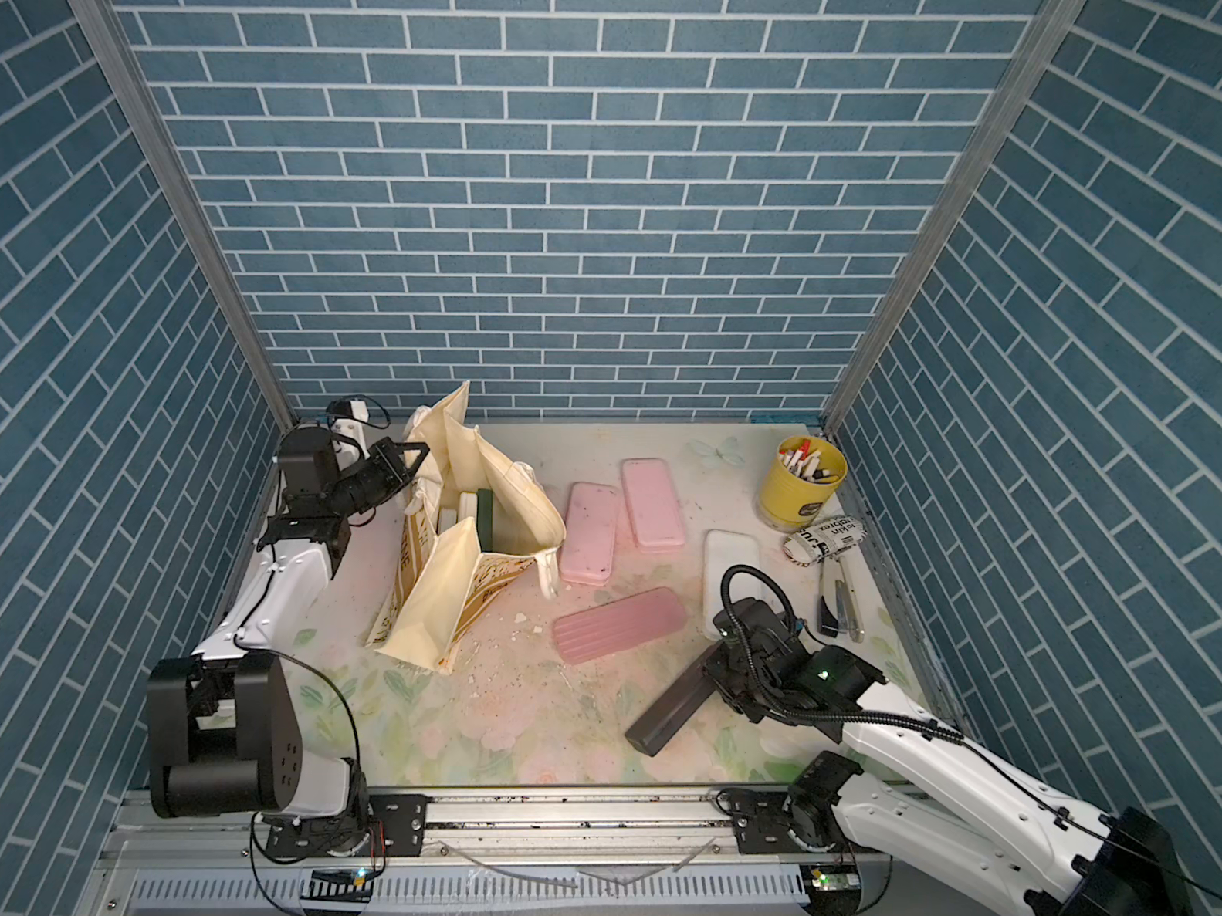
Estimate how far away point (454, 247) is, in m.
0.965
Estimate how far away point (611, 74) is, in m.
0.766
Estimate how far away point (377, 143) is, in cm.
83.8
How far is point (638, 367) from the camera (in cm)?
116.4
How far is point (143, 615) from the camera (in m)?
0.811
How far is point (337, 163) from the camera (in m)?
0.859
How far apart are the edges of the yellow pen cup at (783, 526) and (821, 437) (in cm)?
17.1
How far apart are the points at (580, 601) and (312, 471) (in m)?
0.514
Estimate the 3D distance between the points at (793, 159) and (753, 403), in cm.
51.4
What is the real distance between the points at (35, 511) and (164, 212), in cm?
49.9
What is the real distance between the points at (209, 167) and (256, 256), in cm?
14.4
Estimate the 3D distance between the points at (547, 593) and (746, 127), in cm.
71.8
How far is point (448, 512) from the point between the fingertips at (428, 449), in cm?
16.7
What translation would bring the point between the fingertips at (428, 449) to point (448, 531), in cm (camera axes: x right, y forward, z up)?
5.1, -12.9, -10.7
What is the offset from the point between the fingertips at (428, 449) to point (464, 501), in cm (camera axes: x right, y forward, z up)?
3.4, 15.0, -8.5
